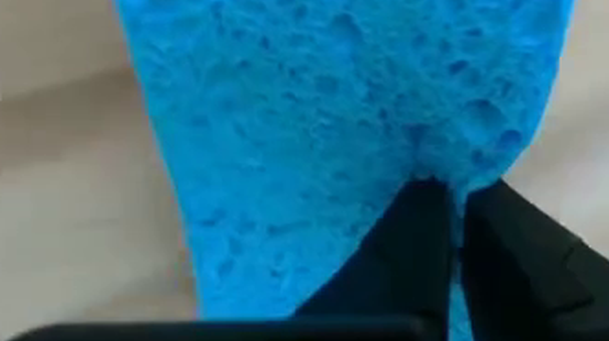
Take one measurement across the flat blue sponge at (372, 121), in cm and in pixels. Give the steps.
Actual size ≈ 5.9 cm
Endpoints: (152, 127), (539, 117)
Apparent size = √((539 - 152)² + (127 - 117)²) = 387 px
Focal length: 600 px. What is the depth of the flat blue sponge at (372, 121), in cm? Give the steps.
Depth = focal length · actual size / apparent size = 600 · 5.9 / 387 = 9.1 cm
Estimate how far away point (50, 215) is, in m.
0.113
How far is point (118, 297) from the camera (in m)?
0.124
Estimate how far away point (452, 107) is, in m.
0.087
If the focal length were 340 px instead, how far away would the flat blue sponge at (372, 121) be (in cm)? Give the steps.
Depth = focal length · actual size / apparent size = 340 · 5.9 / 387 = 5.2 cm
